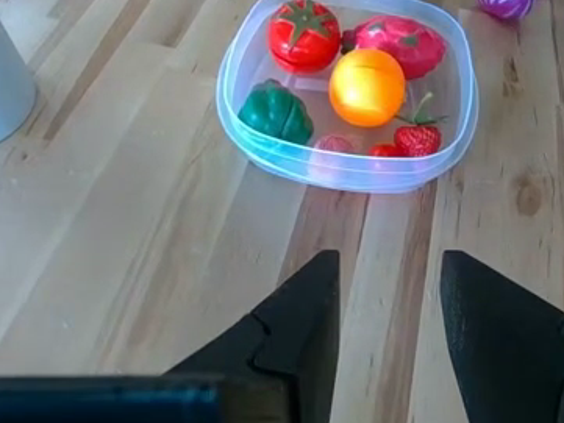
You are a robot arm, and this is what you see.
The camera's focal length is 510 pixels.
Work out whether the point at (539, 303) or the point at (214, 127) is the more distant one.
the point at (214, 127)
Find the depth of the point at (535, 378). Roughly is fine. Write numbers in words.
sixty-two millimetres
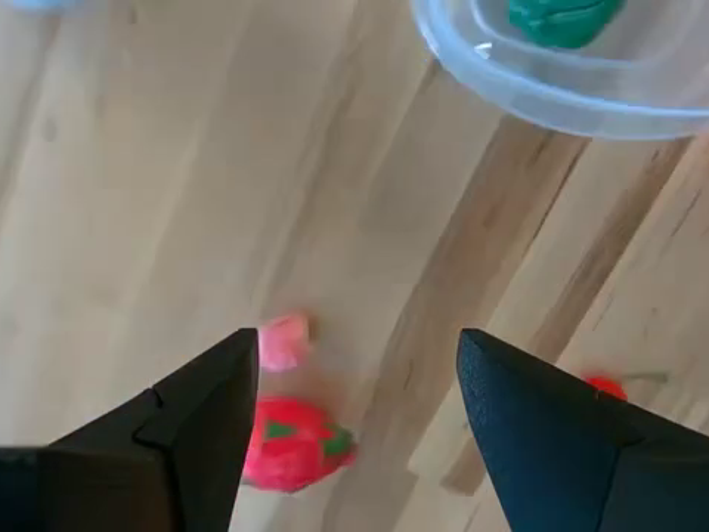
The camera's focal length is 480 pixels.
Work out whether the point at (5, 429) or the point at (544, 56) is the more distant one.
the point at (5, 429)
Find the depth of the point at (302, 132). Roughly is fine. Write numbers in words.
two hundred twenty-nine millimetres
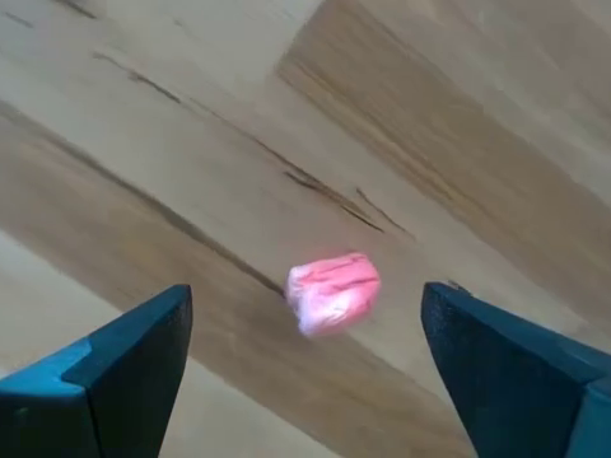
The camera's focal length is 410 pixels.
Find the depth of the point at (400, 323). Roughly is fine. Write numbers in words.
one hundred fifty millimetres
